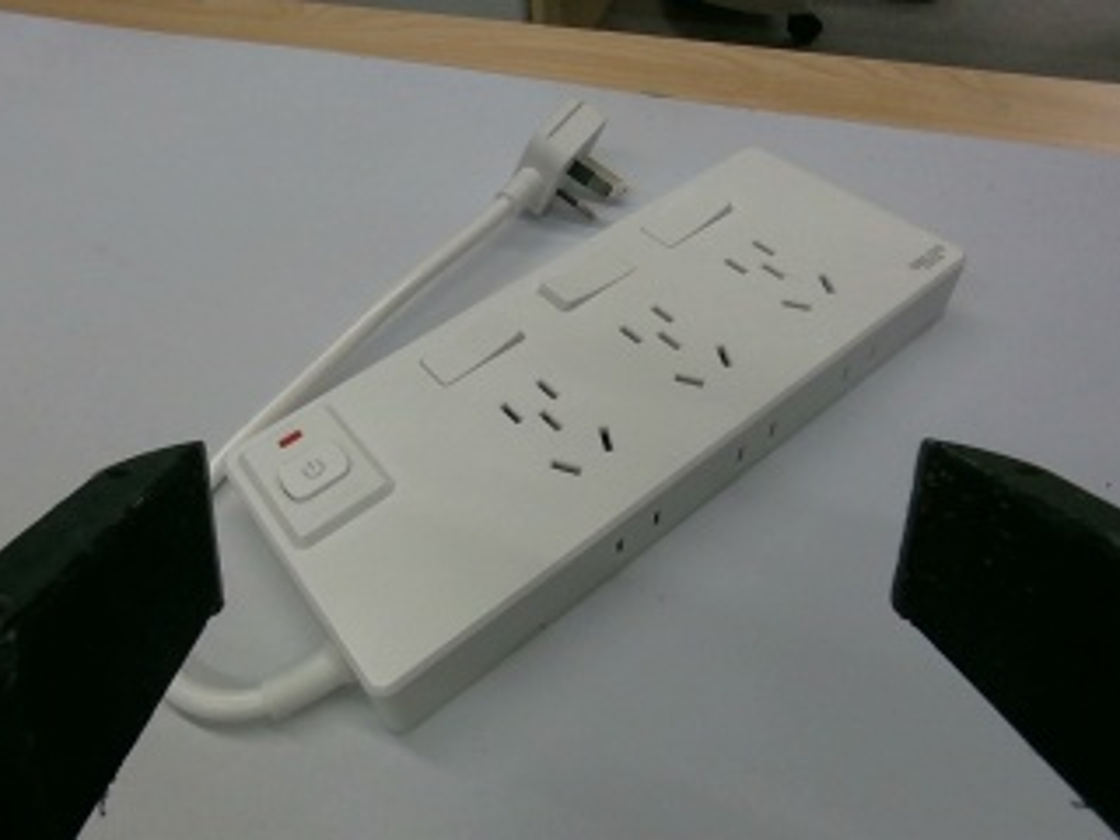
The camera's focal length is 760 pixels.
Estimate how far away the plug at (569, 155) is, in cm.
27.8
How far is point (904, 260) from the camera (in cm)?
22.8
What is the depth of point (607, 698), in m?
0.181
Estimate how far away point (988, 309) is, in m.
0.246
